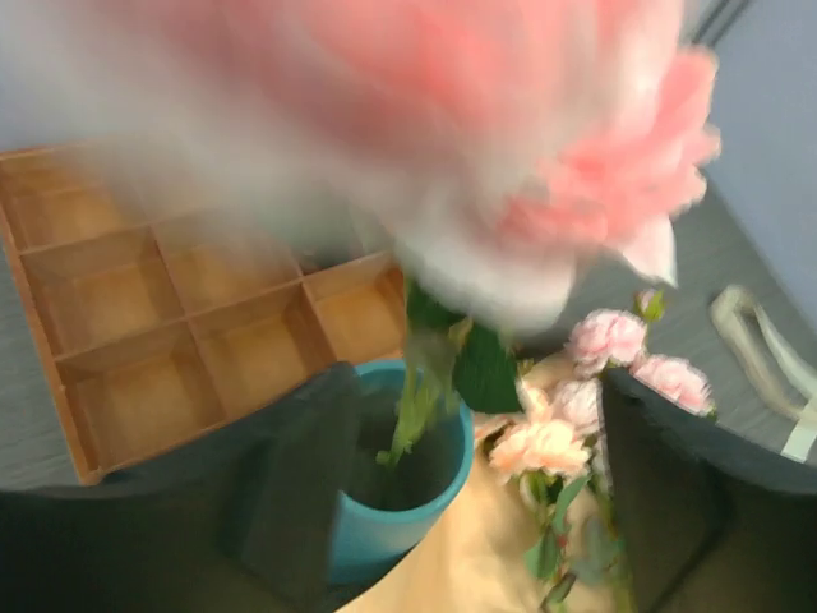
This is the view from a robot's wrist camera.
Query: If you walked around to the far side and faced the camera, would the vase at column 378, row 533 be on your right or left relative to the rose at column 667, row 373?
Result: Right.
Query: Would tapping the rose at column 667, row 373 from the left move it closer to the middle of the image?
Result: No.
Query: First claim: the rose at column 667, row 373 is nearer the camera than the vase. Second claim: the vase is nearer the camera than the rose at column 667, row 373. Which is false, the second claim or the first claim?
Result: The first claim.
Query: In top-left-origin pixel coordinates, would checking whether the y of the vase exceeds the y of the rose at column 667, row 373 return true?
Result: Yes.
